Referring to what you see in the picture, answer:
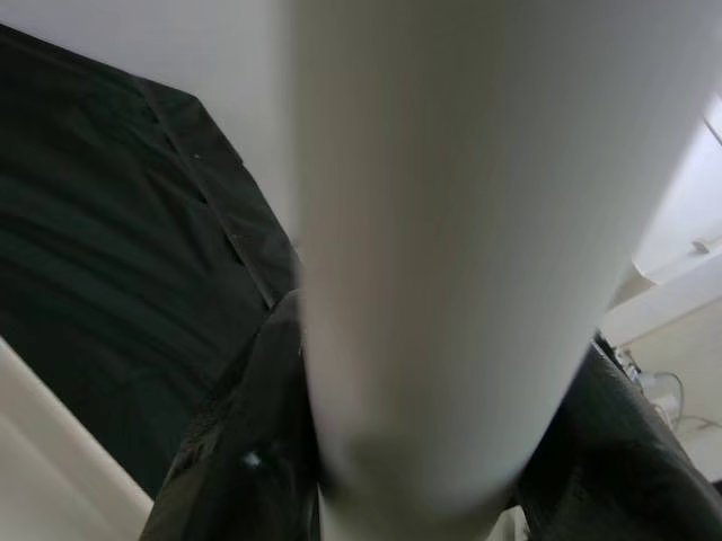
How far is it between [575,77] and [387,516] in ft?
0.20

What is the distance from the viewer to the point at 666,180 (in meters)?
0.06

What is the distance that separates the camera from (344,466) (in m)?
0.06

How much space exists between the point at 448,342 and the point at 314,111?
0.03m

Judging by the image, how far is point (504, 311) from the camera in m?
0.06

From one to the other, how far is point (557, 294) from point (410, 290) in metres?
0.02

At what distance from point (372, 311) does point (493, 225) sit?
19 millimetres

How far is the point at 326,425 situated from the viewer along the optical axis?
0.205 ft

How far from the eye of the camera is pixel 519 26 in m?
0.04

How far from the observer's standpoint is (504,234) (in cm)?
5.3

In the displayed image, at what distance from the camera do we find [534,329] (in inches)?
2.40

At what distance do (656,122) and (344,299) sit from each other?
4.2cm

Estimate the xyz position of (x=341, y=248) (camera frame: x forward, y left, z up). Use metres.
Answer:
(0.060, 0.003, 0.003)

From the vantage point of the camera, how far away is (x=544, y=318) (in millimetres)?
61

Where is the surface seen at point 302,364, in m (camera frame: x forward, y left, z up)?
(0.067, 0.009, -0.014)

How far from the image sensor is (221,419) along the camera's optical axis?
61 mm

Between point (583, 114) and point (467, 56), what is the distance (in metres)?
0.01

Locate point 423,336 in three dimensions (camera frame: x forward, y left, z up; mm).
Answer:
(60, -8, -9)
